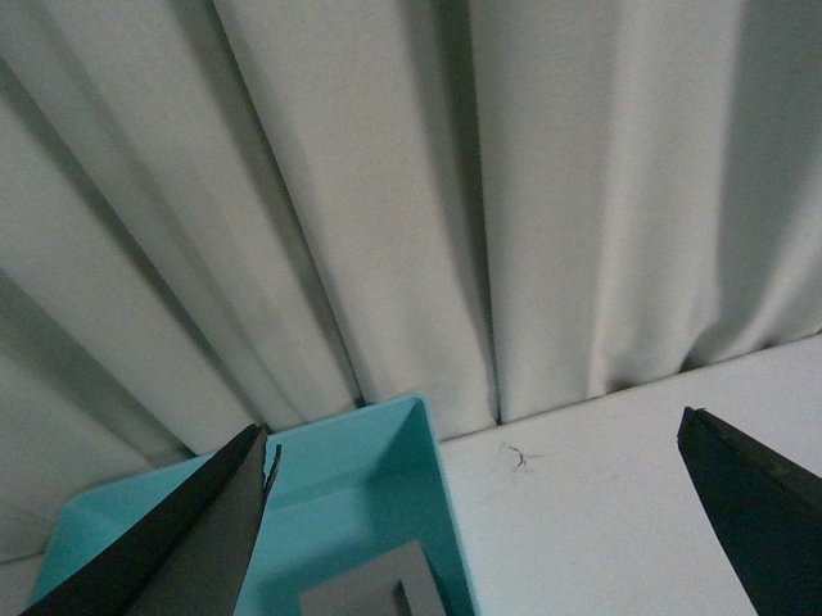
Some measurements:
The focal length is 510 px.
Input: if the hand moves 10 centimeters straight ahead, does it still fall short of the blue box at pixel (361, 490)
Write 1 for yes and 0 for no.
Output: 1
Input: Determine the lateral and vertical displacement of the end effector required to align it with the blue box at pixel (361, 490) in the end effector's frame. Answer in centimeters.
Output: Left: 5.6 centimeters and down: 31.2 centimeters
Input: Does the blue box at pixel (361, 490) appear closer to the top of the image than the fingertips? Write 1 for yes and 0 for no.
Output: 0
